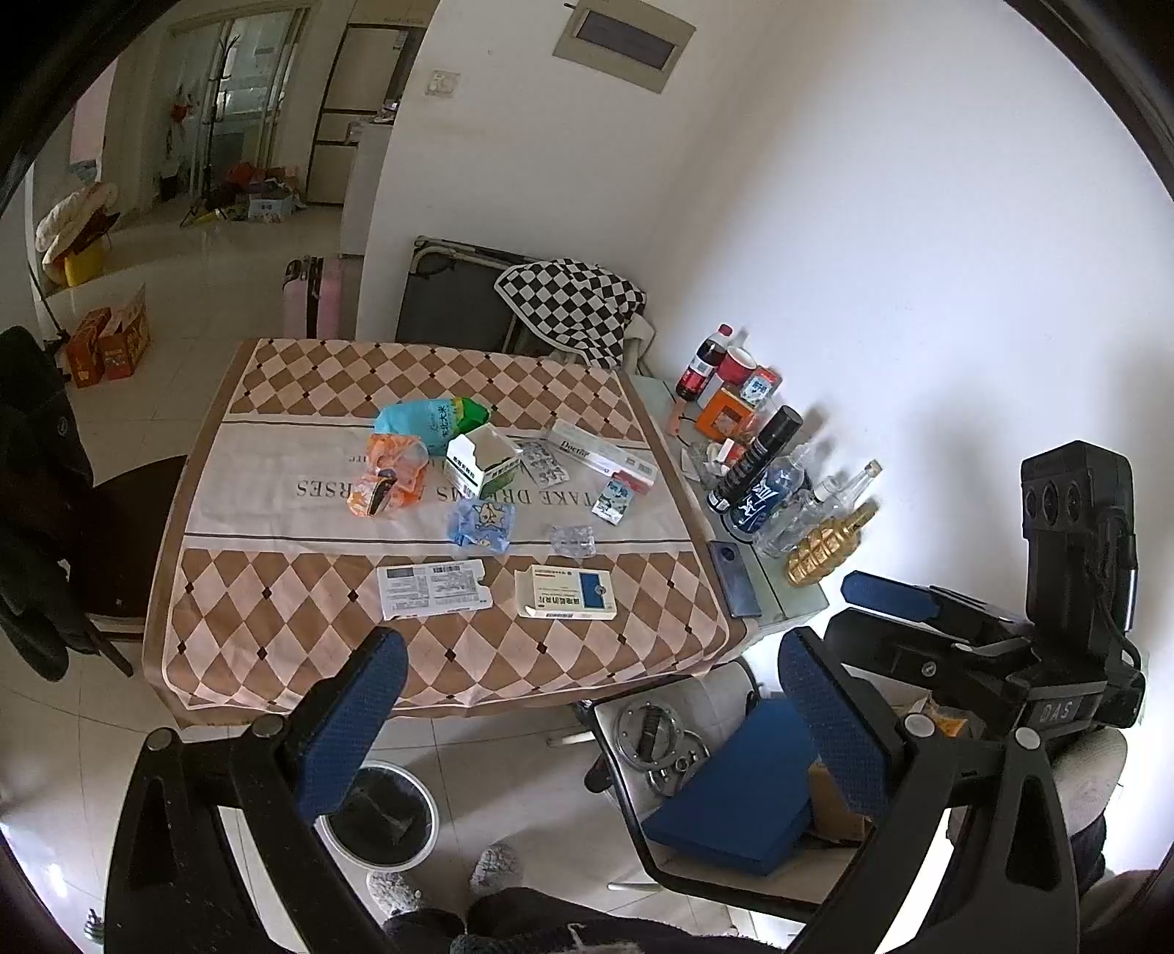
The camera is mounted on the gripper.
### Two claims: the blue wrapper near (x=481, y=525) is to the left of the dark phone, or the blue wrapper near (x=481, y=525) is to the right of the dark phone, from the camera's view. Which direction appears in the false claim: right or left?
Right

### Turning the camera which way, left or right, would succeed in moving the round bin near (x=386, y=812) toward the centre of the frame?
Left

